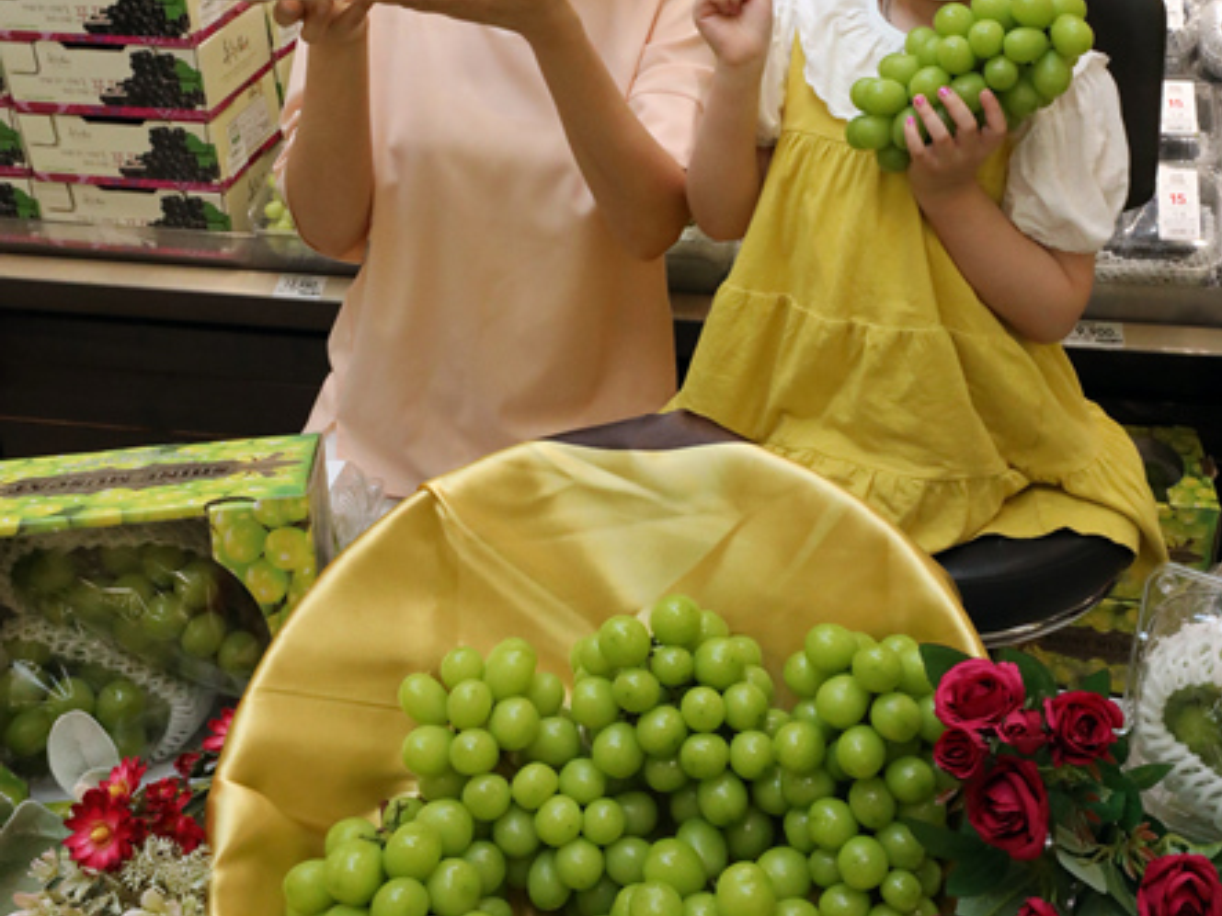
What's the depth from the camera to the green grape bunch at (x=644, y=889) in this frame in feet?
2.4 ft
